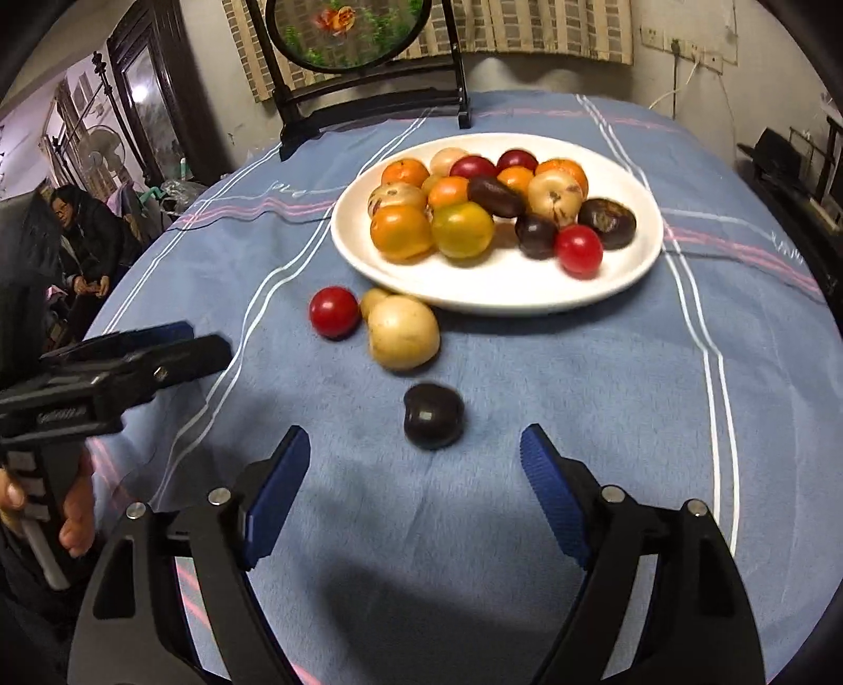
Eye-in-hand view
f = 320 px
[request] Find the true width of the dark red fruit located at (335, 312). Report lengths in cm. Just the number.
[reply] 3.1
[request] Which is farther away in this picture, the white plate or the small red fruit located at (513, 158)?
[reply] small red fruit
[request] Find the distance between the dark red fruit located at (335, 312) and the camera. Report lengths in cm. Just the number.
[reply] 18.6
